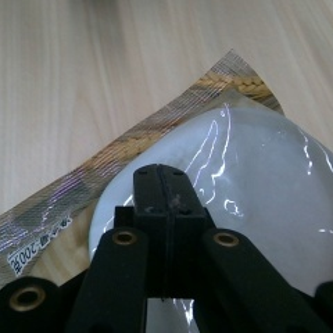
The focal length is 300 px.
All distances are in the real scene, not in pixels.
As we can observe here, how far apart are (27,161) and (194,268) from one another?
0.336 ft

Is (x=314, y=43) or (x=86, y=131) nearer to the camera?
(x=86, y=131)

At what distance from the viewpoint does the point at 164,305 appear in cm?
9.3

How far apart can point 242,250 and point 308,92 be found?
127 mm

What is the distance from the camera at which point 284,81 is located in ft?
0.55

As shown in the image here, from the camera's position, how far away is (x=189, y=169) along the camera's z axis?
0.12 meters

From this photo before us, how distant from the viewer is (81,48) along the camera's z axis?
0.553ft

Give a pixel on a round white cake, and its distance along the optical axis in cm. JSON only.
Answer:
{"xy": [276, 186], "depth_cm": 12.2}

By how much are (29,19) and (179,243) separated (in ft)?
0.56

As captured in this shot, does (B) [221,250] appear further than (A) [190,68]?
No

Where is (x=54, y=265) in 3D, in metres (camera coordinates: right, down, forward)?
(-0.043, 0.038, 0.111)

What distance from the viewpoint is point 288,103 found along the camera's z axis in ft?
0.54

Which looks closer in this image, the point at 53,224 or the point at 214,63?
the point at 53,224

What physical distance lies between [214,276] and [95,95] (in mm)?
121

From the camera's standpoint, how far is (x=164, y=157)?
0.409ft

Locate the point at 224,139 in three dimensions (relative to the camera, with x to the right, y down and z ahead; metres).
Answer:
(0.023, -0.011, 0.130)

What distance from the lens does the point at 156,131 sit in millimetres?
150

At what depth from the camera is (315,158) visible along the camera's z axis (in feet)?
0.41
